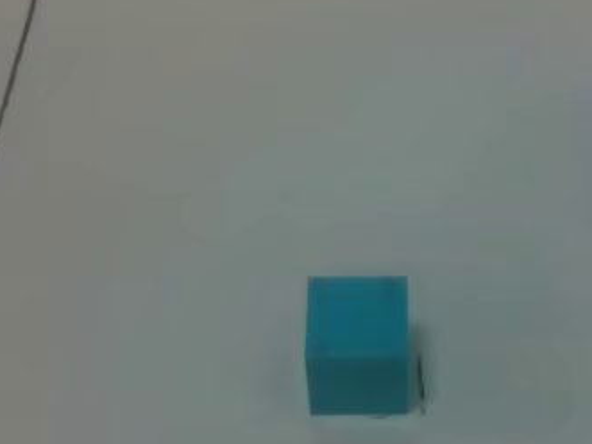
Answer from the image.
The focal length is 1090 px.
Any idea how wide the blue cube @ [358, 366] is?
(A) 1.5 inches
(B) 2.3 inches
A
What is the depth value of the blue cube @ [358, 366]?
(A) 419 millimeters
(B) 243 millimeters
A
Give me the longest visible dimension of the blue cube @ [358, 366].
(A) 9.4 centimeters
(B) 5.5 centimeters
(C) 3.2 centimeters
B
